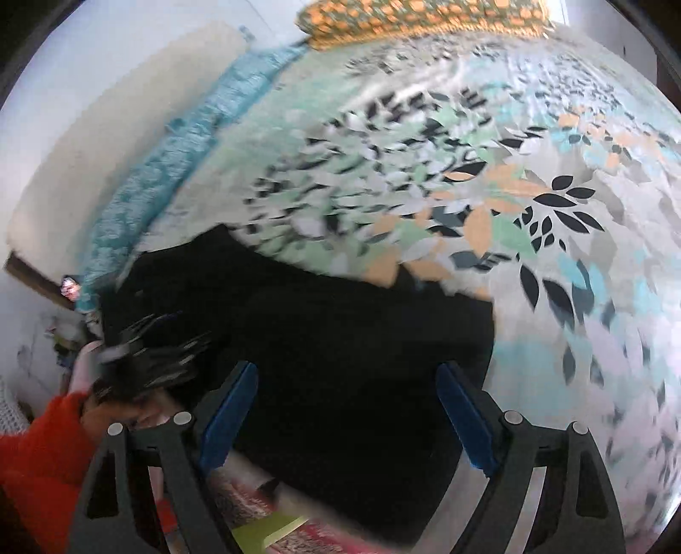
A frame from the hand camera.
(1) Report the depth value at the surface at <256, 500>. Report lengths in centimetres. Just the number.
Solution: 17.9
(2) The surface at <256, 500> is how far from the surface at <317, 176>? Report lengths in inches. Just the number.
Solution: 15.8
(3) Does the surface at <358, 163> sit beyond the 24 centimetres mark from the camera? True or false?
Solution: True
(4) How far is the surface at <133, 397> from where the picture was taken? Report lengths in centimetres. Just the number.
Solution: 16.6
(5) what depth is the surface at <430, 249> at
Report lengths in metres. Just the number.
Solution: 0.214
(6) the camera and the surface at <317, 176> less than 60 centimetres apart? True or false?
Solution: True
